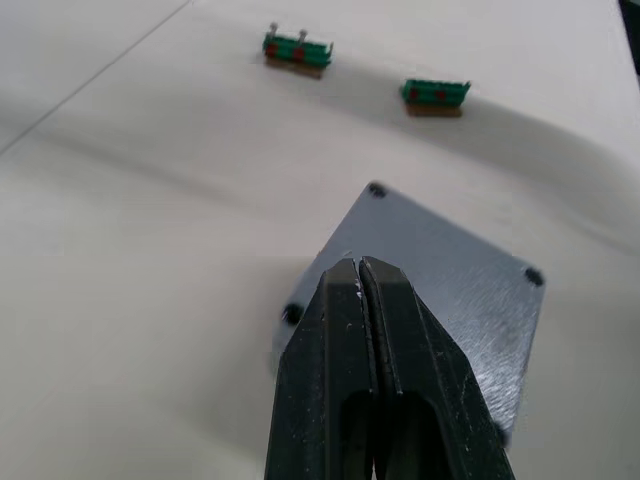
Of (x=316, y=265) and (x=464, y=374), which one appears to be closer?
(x=464, y=374)

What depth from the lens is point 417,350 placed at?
0.063m

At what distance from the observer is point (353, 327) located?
0.217ft

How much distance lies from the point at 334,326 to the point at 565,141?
0.286m

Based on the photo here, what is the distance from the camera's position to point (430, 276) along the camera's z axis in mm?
129

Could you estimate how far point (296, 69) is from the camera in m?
0.269

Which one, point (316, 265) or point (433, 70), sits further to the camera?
point (433, 70)

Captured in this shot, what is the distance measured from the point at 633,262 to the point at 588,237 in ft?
0.089

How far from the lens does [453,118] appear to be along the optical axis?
26.9 cm

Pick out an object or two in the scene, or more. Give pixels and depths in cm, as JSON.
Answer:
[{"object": "lid", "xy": [455, 285], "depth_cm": 12.9}]

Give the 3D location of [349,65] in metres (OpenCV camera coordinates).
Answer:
(0.021, -0.125, 0.283)

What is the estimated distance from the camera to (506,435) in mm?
107

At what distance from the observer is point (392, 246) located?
0.133 m

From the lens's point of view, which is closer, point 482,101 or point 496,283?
point 496,283

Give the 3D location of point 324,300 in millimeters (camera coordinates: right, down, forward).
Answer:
(1, 11, 72)

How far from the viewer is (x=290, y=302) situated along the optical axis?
0.341 ft

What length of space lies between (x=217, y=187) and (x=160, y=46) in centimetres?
13.1

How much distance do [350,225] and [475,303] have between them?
0.156ft
